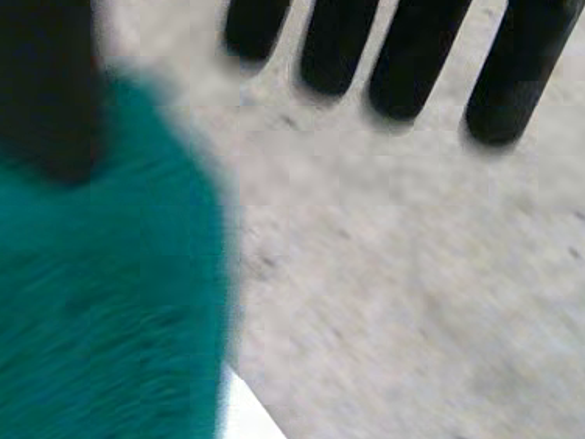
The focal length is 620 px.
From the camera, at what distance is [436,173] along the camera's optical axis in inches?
18.90

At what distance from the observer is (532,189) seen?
0.463 metres

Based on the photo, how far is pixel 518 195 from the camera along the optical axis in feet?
1.527

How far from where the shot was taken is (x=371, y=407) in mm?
489

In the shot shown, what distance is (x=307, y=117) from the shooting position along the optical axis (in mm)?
506

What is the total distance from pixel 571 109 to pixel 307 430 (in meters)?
0.322

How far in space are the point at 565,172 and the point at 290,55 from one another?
0.775ft

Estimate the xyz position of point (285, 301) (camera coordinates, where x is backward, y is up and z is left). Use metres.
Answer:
(-0.507, -0.066, 0.006)

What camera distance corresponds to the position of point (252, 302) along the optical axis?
1.684 feet

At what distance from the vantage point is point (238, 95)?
1.707 feet

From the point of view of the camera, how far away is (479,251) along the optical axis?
18.55 inches

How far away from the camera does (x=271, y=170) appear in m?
0.512

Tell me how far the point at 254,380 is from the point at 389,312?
124mm

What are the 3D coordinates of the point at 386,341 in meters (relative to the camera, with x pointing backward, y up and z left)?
(-0.487, -0.095, -0.073)

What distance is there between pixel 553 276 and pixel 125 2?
43.2 cm

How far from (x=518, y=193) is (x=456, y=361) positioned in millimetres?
136

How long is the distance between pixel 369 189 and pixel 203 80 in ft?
0.571

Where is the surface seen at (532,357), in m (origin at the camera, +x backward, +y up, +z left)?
(-0.461, -0.101, -0.177)
